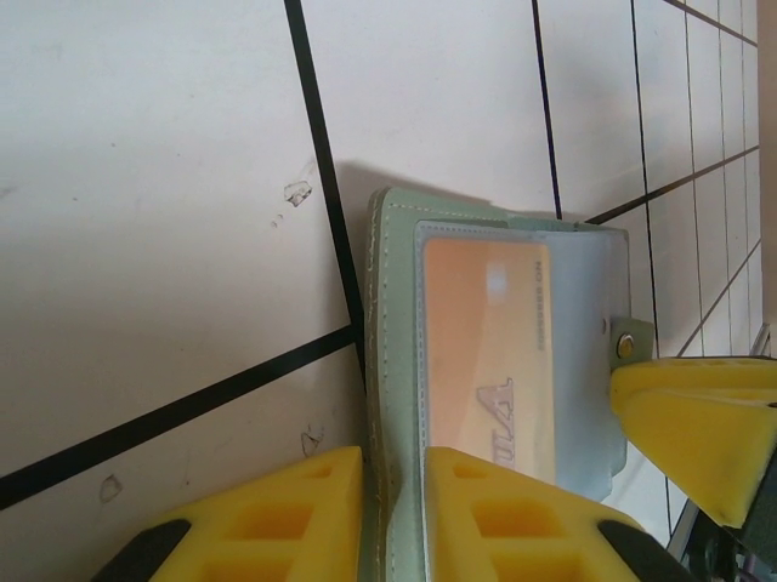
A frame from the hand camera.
The tan credit card at pixel (x=487, y=287): does the gripper go up or down in its camera picture to point straight at it?
Up.
gripper has to go left to reach the tan credit card at pixel (x=487, y=287)? Return a boolean.
False
After going 2.5 cm forward, am I still short of the tan credit card at pixel (x=487, y=287)? Return a boolean.
True
